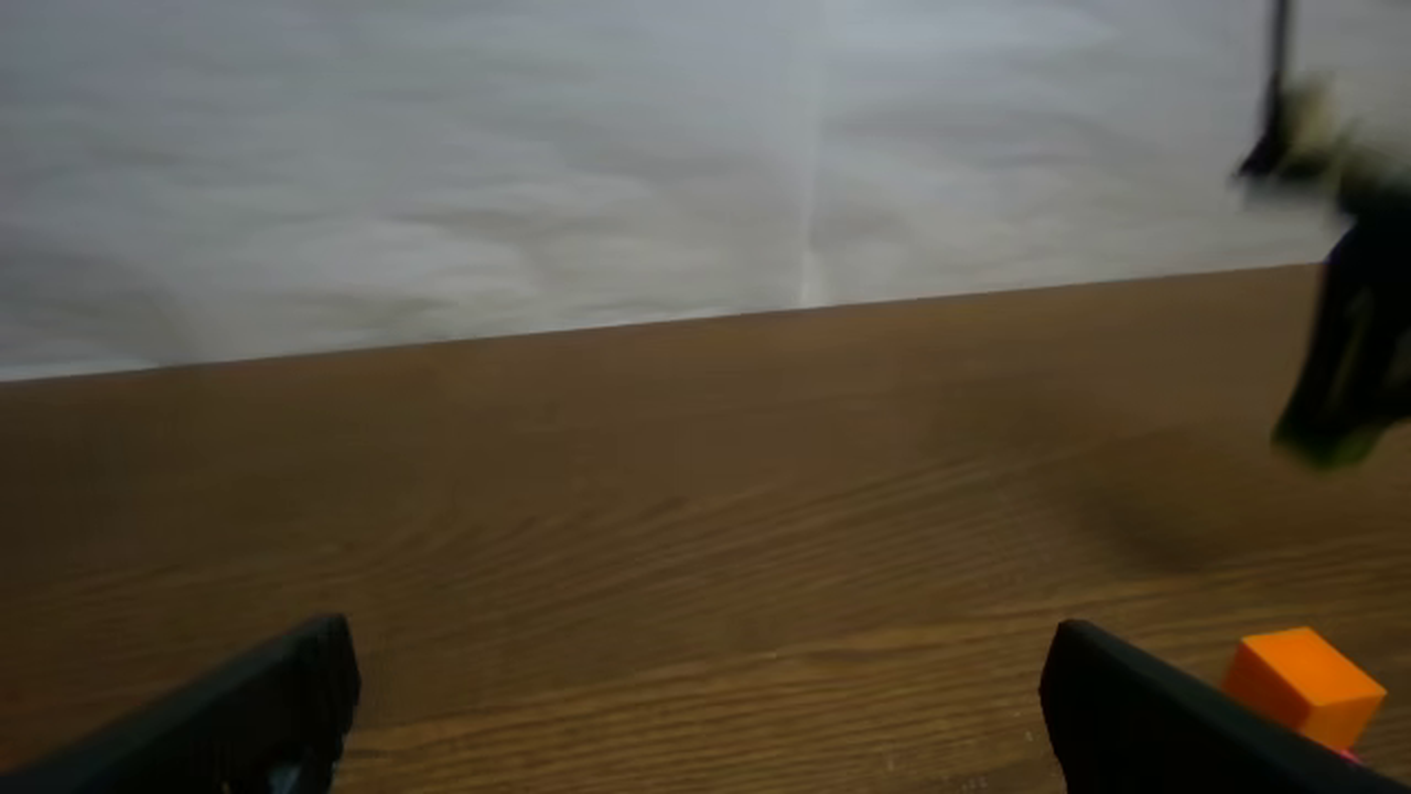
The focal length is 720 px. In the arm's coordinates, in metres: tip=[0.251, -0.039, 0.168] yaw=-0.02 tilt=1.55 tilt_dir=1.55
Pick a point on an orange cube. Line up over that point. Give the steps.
Orange cube: at (1306, 682)
Where the gripper would land: below the image
Gap right in the image ≈ 0.182 m
Gap up in the image ≈ 0.094 m
Image right, in the arm's axes = (cos(yaw), sin(yaw)) = (cos(-0.02), sin(-0.02)) = (1.000, -0.020)
Image up, in the arm's axes = (-sin(yaw), cos(yaw)) = (0.020, 1.000)
Move = gap right · image right + gap up · image up = 0.182 · (1.000, -0.020) + 0.094 · (0.020, 1.000) = (0.184, 0.090) m
New position = tip + move = (0.251, -0.039) + (0.184, 0.090) = (0.435, 0.051) m
Distance to move = √(0.184² + 0.090²) = 0.205 m
Lined up before the move (within 0.02 m)? 0.205 ≥ 0.02, so no
